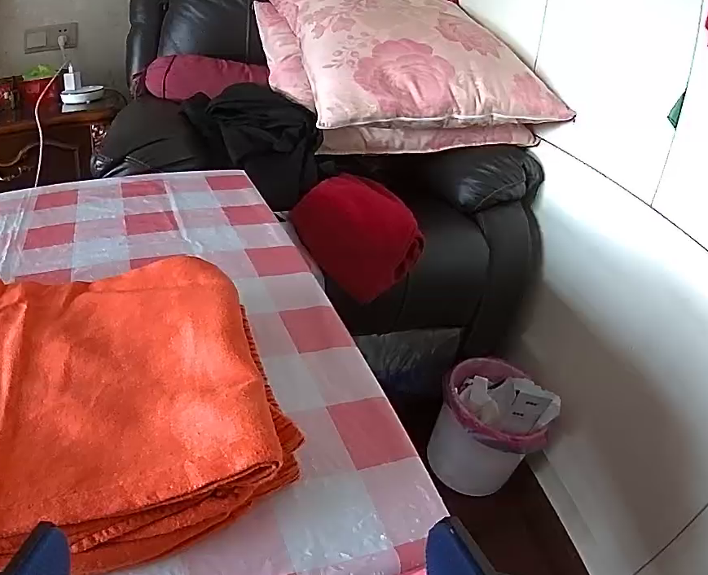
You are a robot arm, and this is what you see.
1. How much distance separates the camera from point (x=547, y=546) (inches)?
Roughly 37.9 inches from the viewpoint.
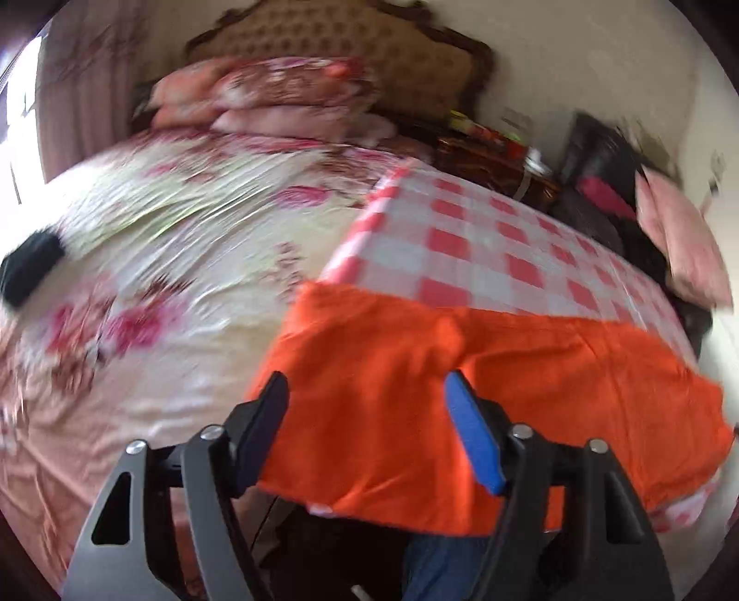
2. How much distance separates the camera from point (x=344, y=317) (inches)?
Roughly 9.3 inches from the viewpoint.
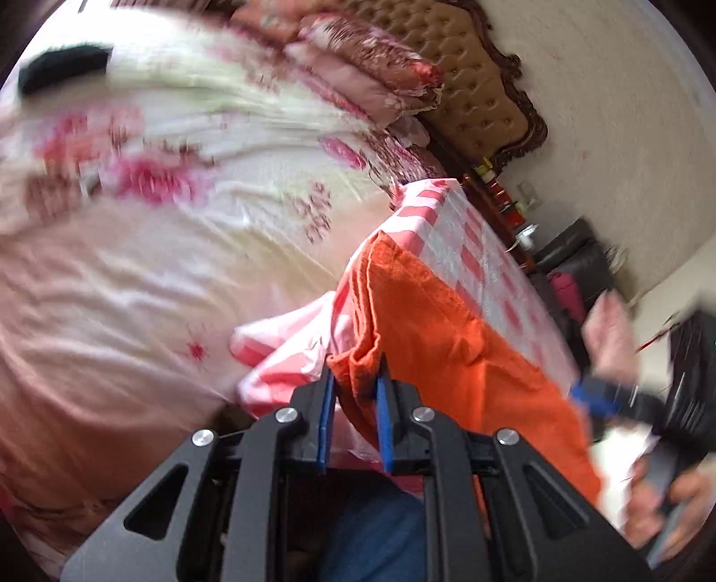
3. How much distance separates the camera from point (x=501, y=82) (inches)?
Roughly 40.1 inches from the viewpoint.
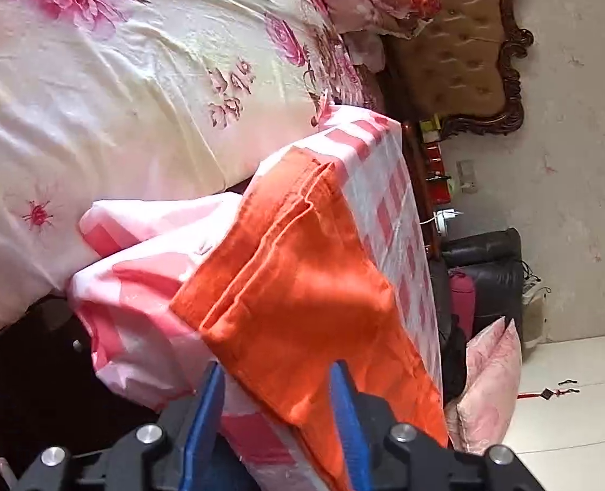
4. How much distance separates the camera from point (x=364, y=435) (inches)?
Roughly 2.9 inches from the viewpoint.
